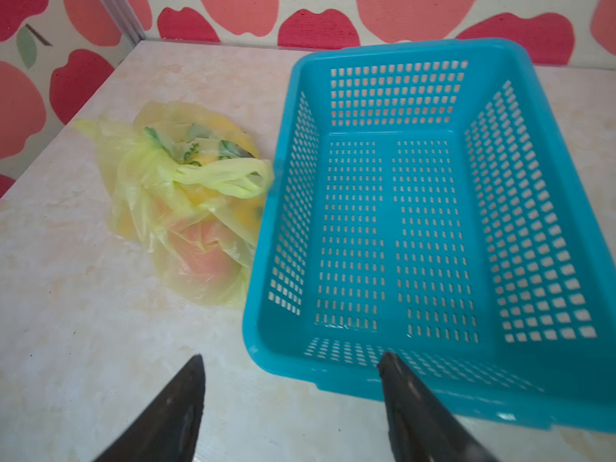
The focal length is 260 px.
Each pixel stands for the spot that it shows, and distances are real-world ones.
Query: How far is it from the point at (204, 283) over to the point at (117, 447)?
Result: About 8.9 inches, straight-line.
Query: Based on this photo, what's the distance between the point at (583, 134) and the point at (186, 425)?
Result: About 20.8 inches.
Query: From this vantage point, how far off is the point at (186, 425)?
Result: 3.1 inches or so.
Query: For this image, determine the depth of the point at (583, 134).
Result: Maybe 14.6 inches.
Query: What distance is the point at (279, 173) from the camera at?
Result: I'd estimate 10.3 inches.
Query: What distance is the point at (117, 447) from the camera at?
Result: It's 2.2 inches away.
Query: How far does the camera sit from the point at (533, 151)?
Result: Maybe 10.2 inches.
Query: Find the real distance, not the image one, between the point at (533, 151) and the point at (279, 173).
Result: About 9.5 inches.
